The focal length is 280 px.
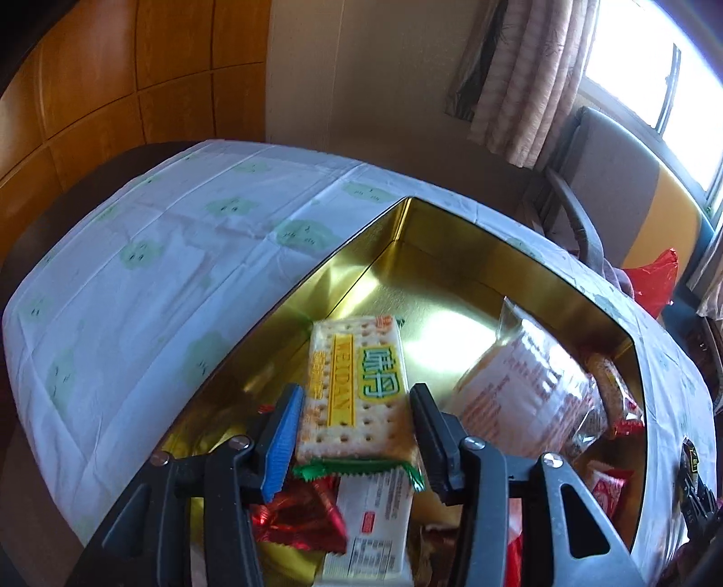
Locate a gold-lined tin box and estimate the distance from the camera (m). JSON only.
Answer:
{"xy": [452, 252], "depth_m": 0.244}

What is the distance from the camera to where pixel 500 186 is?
1.035 metres

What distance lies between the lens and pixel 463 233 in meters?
0.226

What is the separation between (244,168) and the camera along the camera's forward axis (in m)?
0.348

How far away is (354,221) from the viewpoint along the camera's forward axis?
279mm

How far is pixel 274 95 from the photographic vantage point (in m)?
1.110

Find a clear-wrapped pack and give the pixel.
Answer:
(529,388)

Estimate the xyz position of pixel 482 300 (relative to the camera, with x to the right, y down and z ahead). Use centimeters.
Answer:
(11.4, -1.3, 23.2)

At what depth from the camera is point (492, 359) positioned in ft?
0.414

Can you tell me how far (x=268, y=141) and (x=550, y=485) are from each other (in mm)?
1782

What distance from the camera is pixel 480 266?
9.33 inches

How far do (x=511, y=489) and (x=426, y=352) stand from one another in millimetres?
132

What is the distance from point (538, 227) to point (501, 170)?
35.1 cm

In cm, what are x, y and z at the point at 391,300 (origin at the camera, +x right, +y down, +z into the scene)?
(2.7, -1.1, 21.5)

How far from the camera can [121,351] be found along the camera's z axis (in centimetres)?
15.7

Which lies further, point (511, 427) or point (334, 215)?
point (334, 215)

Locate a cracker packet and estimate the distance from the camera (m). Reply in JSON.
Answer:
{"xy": [352, 384], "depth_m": 0.112}

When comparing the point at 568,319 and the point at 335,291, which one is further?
the point at 568,319

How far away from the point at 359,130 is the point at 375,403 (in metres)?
1.386

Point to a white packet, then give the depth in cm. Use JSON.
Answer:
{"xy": [375, 533], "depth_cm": 10.3}

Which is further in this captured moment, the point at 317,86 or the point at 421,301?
the point at 317,86
